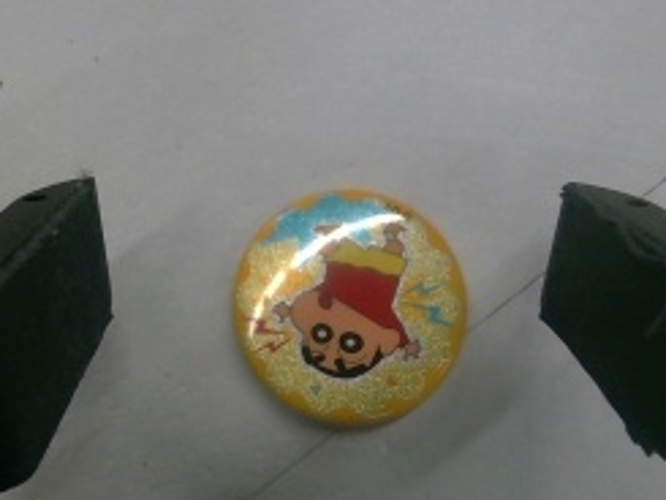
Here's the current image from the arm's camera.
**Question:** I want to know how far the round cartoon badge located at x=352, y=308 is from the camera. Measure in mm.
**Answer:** Somewhere near 106 millimetres.

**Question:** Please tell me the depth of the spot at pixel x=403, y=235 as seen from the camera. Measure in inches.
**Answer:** I'd say 4.3 inches.

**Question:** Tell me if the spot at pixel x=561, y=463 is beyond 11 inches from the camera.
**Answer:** no

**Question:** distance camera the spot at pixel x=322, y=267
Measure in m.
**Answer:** The depth is 0.107 metres.

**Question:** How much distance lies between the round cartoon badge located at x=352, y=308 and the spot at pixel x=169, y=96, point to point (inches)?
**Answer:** ~2.2 inches

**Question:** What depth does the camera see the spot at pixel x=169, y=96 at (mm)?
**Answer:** It's roughly 117 millimetres from the lens.

